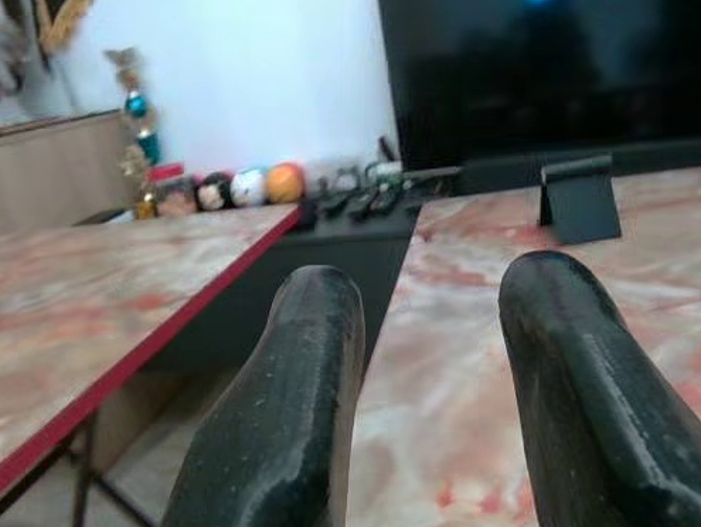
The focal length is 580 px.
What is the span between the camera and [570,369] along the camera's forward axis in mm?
69

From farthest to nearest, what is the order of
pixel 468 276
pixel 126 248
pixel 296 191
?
pixel 296 191 → pixel 126 248 → pixel 468 276

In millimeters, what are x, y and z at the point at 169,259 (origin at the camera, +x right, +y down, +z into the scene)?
(-236, -5, 770)

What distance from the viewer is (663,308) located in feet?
1.318

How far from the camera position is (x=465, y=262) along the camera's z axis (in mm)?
565

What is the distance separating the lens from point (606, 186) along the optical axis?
1.796 ft

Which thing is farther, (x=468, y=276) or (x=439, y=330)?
(x=468, y=276)

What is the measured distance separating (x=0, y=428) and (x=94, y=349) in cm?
11.4

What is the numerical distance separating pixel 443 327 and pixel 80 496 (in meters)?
0.883

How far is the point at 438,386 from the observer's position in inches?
14.65

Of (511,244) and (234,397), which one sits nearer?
(234,397)

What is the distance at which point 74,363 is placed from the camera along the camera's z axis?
52.2 cm

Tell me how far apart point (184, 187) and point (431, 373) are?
136.4cm

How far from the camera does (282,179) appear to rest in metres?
1.577

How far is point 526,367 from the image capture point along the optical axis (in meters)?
0.090

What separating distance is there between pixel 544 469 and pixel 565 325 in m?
0.021

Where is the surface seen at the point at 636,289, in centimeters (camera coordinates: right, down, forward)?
(22.7, 2.1, 43.8)

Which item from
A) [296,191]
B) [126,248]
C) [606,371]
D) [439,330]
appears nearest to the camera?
[606,371]

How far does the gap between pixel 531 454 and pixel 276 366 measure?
0.148ft

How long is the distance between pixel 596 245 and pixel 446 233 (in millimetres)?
179

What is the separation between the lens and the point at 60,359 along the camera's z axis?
53.8cm

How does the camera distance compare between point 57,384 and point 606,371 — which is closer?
point 606,371

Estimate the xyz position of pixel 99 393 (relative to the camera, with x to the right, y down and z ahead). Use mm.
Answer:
(-204, 106, 484)
